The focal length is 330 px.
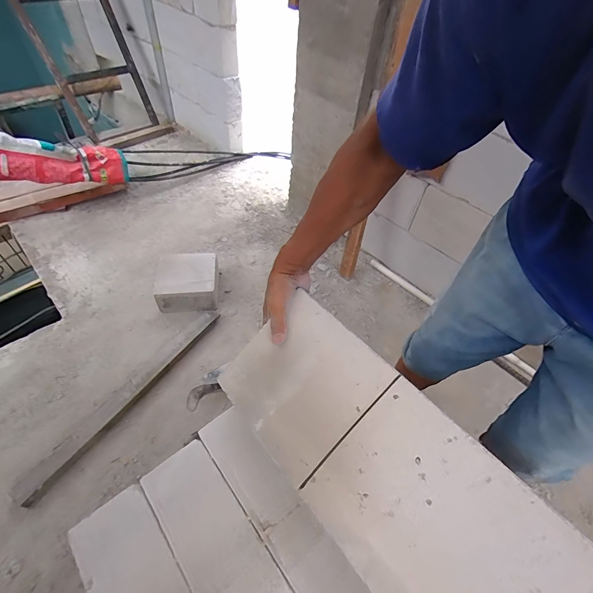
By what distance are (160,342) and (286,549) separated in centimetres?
80.5

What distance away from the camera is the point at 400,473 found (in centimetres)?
38.3

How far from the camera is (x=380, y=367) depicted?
43.1 centimetres

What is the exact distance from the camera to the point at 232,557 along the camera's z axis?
43.9 centimetres

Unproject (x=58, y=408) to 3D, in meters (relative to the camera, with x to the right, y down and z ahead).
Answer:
(-0.670, 0.316, 0.920)

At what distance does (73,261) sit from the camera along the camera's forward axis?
1279 mm

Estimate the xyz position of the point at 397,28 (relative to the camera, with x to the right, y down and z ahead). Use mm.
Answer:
(255, -677, 827)

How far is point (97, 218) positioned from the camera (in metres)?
1.46

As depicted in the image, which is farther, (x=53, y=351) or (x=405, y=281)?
(x=405, y=281)

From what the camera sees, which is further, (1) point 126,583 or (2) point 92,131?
(2) point 92,131

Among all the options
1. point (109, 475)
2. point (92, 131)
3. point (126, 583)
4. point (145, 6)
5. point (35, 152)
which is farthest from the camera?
point (92, 131)

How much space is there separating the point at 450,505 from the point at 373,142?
0.42 metres

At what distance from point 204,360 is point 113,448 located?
32.8cm

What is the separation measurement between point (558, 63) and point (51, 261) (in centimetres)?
153.6

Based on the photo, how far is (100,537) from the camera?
43.6 centimetres

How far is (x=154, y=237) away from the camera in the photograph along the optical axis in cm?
140.2

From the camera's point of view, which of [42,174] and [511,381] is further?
[42,174]

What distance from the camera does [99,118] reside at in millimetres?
2286

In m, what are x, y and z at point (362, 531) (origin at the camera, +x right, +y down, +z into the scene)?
(0.076, 0.272, 0.378)

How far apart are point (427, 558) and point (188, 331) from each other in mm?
896

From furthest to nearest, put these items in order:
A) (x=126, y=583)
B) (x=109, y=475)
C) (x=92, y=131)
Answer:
1. (x=92, y=131)
2. (x=109, y=475)
3. (x=126, y=583)

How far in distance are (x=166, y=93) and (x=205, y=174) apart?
62.8 cm

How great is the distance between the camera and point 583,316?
0.41 meters
